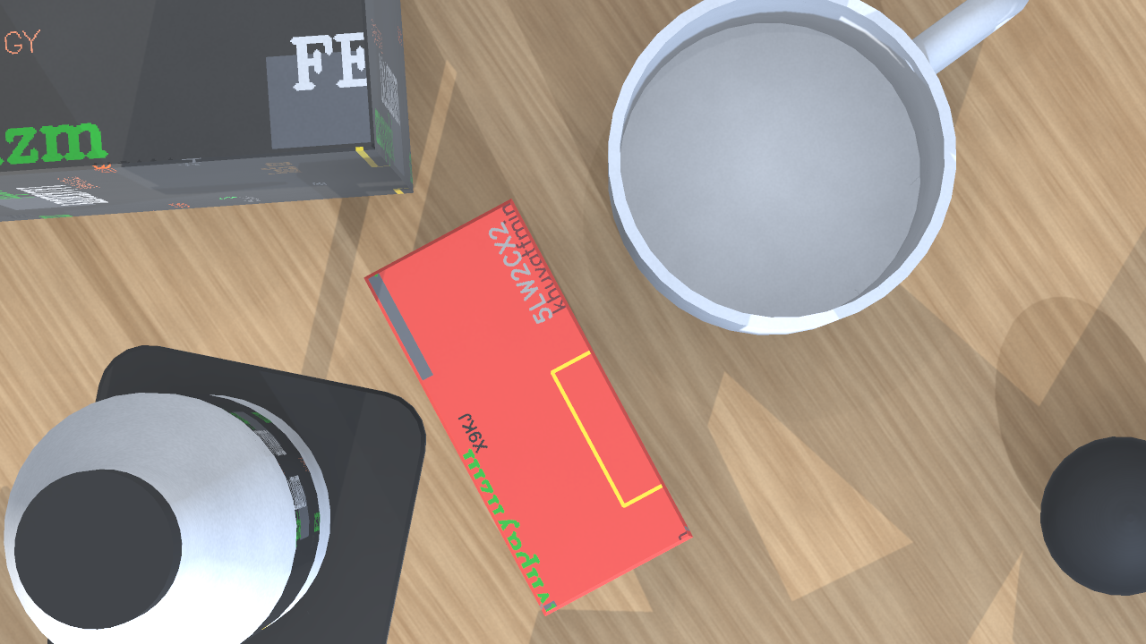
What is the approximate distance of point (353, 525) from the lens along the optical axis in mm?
1039

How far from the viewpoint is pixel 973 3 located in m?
1.101

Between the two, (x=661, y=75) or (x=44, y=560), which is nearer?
(x=44, y=560)

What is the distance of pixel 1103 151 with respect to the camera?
46.24 inches

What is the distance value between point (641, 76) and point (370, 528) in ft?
0.463

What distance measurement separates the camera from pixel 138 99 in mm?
977

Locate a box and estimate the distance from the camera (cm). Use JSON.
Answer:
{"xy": [528, 407], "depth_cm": 99.0}

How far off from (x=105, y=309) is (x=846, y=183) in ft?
0.675

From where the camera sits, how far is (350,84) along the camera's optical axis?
3.203ft

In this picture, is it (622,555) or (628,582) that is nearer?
(622,555)

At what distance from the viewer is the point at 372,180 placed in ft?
3.606

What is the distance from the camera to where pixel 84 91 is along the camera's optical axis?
3.204 ft

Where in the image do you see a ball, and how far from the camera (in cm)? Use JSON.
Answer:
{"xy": [1099, 515], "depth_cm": 113.1}

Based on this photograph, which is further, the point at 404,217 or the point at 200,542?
the point at 404,217

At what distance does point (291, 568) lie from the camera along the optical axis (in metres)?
0.924

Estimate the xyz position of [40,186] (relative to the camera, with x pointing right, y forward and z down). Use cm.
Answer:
(-12.8, 102.8, -3.2)

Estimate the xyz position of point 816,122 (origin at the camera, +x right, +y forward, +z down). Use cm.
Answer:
(6.6, 117.1, -5.5)

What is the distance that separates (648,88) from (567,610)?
145mm
